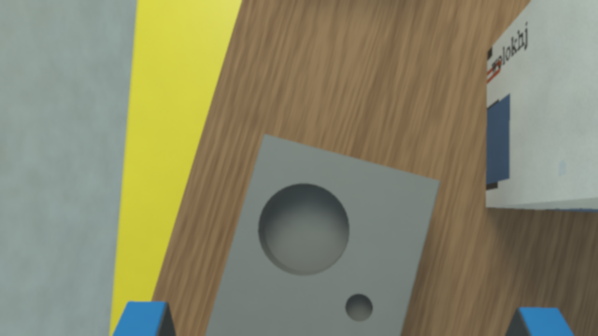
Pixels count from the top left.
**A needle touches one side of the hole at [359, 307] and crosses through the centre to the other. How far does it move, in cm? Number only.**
0.9

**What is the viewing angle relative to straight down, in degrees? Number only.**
8

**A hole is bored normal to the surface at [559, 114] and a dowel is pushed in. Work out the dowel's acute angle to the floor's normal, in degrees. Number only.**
90

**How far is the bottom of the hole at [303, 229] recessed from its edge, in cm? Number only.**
1.4

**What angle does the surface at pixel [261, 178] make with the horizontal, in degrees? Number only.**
0

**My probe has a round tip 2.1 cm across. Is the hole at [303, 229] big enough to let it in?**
yes

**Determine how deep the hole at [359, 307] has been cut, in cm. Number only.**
0.7

